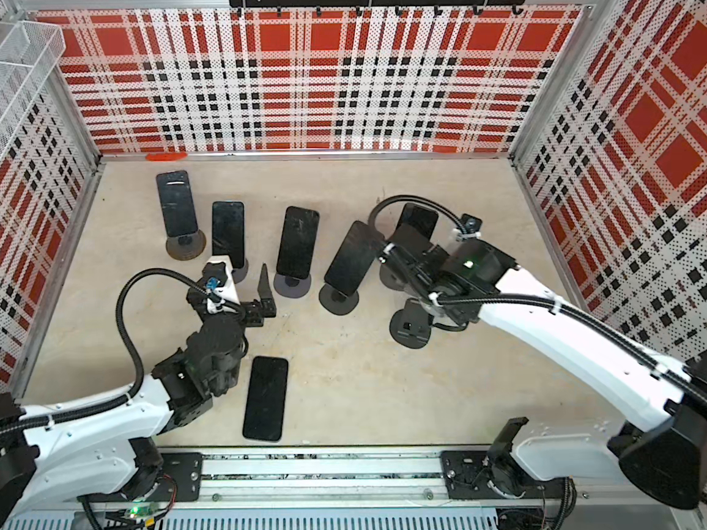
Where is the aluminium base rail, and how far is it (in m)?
(245, 497), 0.740 m
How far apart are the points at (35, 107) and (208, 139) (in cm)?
43.1
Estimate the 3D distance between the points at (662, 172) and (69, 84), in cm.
125.2
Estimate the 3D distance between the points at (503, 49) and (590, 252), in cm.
49.7
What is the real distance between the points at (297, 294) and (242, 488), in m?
0.37
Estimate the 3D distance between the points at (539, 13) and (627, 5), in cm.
15.1
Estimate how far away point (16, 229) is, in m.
0.94
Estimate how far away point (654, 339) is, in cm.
82.1
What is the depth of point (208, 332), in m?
0.60
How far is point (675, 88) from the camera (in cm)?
76.8
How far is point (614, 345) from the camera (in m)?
0.44
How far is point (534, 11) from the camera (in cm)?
95.9
